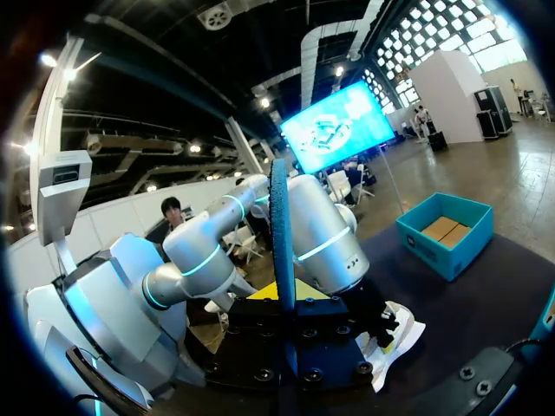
Distance (the spot at x=310, y=262, the spot at x=224, y=137) (meters): 6.61
dist the spot at x=363, y=105 to the spot at x=347, y=246 (meters): 1.65
the spot at x=359, y=267 or the spot at x=257, y=282 in front: spot at x=359, y=267
nearest pick (the spot at x=224, y=137, the spot at x=310, y=262): spot at x=310, y=262
distance from camera to the spot at x=244, y=256 (meters): 4.02
